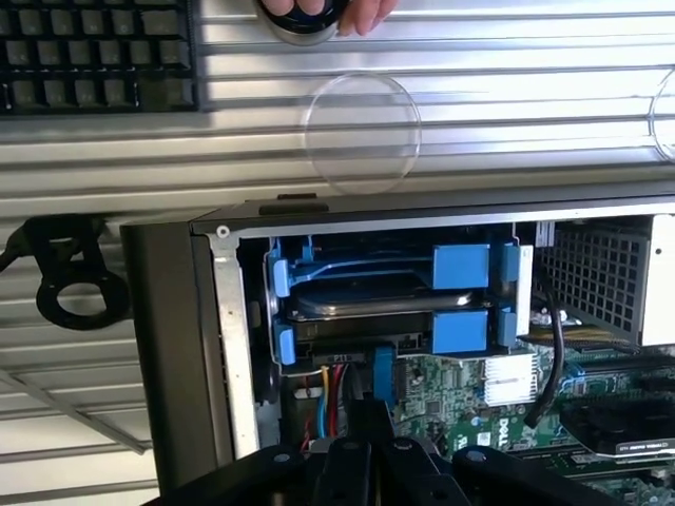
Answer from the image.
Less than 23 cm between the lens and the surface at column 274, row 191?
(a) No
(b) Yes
a
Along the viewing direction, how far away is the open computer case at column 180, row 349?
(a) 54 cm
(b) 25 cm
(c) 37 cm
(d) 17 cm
d
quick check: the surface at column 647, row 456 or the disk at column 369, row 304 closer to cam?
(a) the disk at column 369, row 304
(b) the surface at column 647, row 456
a
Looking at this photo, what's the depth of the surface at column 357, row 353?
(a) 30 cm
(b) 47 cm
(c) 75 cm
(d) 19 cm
d
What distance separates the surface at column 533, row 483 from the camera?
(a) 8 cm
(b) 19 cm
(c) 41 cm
a
